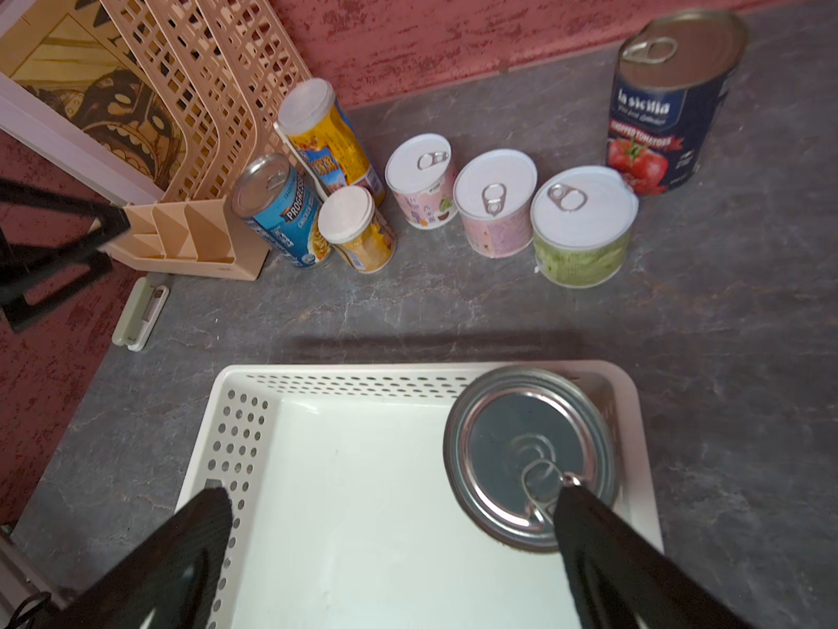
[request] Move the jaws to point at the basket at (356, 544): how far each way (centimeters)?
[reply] 2.8 to the left, then 22.0 down
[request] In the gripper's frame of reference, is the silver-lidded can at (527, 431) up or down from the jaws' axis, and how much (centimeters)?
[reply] 5.3 down
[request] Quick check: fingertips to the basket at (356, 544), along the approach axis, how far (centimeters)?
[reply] 12.6
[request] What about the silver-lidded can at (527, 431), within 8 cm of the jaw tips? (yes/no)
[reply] No.
